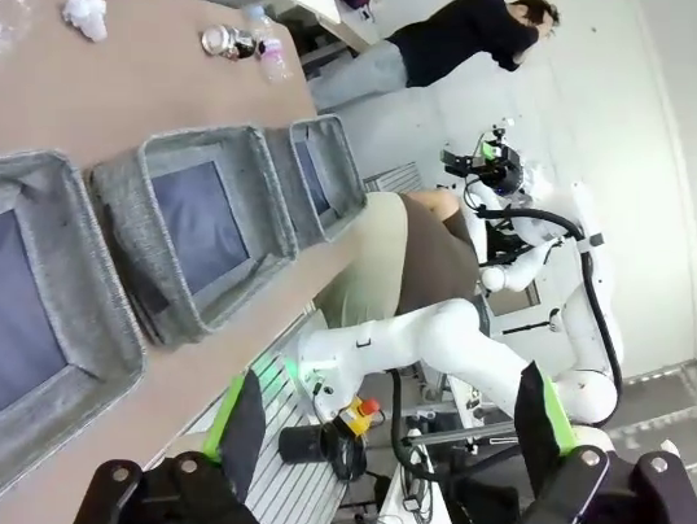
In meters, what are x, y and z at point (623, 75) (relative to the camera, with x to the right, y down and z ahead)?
(2.048, -1.393, 2.892)

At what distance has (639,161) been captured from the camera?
3.041 metres

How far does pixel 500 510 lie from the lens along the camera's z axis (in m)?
2.548

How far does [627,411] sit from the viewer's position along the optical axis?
3.341 m

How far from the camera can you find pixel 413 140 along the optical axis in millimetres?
3544

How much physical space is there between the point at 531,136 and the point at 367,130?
4.213ft

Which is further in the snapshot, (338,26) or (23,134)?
(338,26)

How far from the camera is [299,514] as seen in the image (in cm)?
89.3

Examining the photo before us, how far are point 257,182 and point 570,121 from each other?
3.161 metres

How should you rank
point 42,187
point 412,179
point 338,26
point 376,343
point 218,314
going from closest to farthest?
point 42,187 → point 218,314 → point 376,343 → point 338,26 → point 412,179

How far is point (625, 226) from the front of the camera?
126.24 inches

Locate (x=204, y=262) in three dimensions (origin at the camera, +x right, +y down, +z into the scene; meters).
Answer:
(-0.194, 0.001, 0.610)

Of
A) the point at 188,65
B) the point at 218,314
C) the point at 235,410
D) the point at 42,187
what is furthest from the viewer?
the point at 188,65

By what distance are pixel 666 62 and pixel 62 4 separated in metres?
3.539

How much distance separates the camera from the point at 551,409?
110 mm

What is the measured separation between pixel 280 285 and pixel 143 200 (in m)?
0.380

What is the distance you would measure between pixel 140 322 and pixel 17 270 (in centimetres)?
16.6

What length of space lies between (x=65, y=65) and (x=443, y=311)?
805 mm

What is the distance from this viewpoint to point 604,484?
0.272 ft

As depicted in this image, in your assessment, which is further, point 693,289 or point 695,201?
point 693,289

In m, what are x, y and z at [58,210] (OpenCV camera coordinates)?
(-0.271, -0.047, 0.380)

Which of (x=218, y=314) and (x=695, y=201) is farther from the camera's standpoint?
(x=695, y=201)

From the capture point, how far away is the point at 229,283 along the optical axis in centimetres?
64.9
